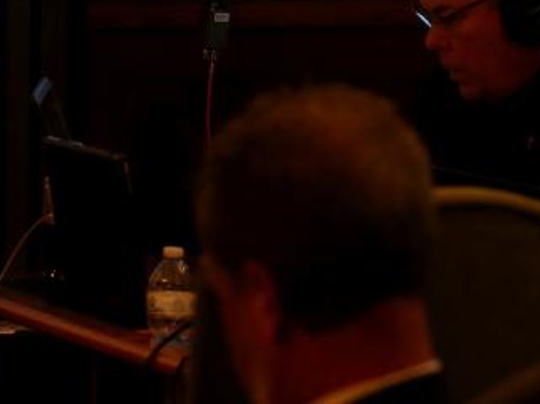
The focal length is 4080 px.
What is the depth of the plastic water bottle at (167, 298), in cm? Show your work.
Edges: (170, 245), (170, 337)
True size ≈ 14.6 cm
Apparent size = 337 - 245 = 92 px
Distance from the camera = focal length · true size / apparent size = 4080 · 14.6 / 92 = 647.5 cm
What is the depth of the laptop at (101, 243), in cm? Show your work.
Edges: (85, 143), (107, 321)
True size ≈ 29.8 cm
Apparent size = √((107 - 85)² + (321 - 143)²) = 179 px
Distance from the camera = focal length · true size / apparent size = 4080 · 29.8 / 179 = 679.2 cm
